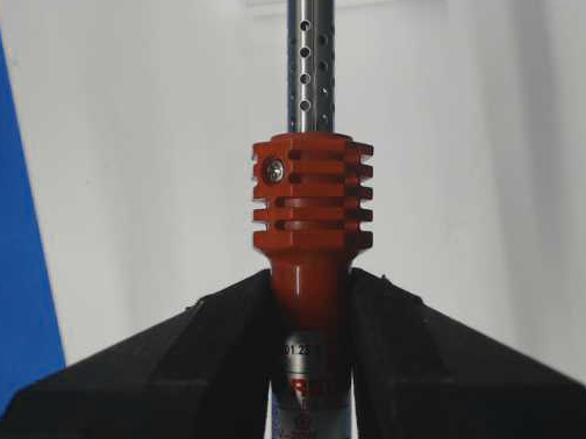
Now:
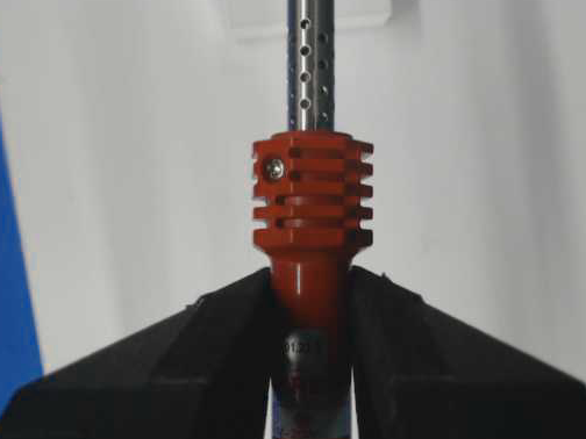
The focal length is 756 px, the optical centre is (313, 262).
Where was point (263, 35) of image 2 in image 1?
[281, 11]
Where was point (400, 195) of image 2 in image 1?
[422, 177]
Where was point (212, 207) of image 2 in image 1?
[230, 193]
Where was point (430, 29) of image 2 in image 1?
[453, 2]
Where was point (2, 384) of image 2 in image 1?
[26, 373]
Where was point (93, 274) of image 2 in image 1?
[112, 263]
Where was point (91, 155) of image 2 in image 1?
[106, 142]
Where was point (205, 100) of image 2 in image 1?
[220, 83]
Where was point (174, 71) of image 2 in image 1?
[188, 53]
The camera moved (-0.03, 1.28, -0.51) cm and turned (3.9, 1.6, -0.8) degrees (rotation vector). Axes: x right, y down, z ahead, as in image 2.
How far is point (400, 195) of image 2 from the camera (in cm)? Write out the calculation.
Match in image 1: (422, 177)
Lens distortion: small
With the camera's turn undone = (422, 177) rotated by (-3.9, -1.6, 0.8) degrees = (401, 230)
Disparity in y = 230 − 195 = 35 px
Pixels from centre = 230 − 262 = -32 px
Depth = (focal length × move down − pixels from centre × move ahead) ÷ disparity = (756 × 1.28 − (-32) × (-0.51)) ÷ 35 = (967.68 − 16.32) ÷ 35 = 951.36 ÷ 35 = 27.2 cm
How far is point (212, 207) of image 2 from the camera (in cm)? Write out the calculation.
Match in image 1: (230, 193)
Lens distortion: small
With the camera's turn undone = (230, 193) rotated by (-3.9, -1.6, 0.8) degrees = (210, 243)
Disparity in y = 243 − 207 = 36 px
Pixels from centre = 243 − 262 = -19 px
Depth = (focal length × move down − pixels from centre × move ahead) ÷ disparity = (756 × 1.28 − (-19) × (-0.51)) ÷ 36 = (967.68 − 9.69) ÷ 36 = 957.99 ÷ 36 = 26.6 cm
